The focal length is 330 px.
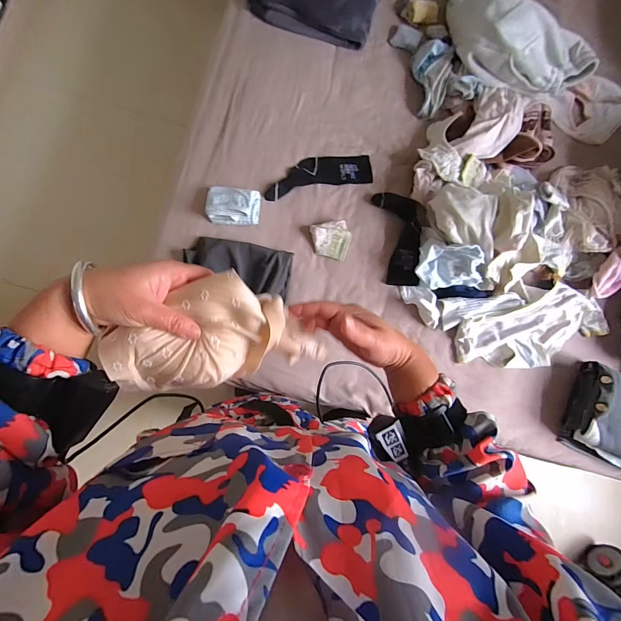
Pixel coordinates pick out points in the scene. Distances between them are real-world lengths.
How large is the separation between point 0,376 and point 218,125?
0.780 m

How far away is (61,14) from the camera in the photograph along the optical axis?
1393mm

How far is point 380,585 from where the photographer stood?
6.99 inches

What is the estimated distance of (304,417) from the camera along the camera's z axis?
0.508m

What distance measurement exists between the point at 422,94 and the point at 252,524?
40.27 inches

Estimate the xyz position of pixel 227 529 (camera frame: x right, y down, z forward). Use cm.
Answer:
(-4.1, 10.9, 16.6)

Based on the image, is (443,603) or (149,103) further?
(149,103)

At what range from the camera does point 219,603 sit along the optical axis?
0.442 feet

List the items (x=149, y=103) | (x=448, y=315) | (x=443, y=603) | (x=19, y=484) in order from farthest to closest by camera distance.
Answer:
1. (x=149, y=103)
2. (x=448, y=315)
3. (x=19, y=484)
4. (x=443, y=603)

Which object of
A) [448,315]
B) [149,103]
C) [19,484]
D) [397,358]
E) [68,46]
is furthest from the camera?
[149,103]

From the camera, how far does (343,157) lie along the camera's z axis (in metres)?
0.855

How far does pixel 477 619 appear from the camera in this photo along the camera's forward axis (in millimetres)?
179

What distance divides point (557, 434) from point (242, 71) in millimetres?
1205

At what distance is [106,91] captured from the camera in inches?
62.64

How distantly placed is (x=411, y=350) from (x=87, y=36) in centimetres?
196.8

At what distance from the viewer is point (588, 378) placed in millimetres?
772

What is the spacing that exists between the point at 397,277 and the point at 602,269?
1.599 ft

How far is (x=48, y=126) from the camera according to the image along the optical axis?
1.509 m

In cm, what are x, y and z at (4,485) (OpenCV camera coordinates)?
(-23.3, 13.3, 25.4)

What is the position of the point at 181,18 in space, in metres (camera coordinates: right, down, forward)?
(-0.617, -1.403, 1.600)

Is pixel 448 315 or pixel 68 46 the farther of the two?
pixel 68 46

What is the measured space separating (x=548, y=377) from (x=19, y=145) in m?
2.173

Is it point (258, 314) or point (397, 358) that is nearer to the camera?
point (258, 314)
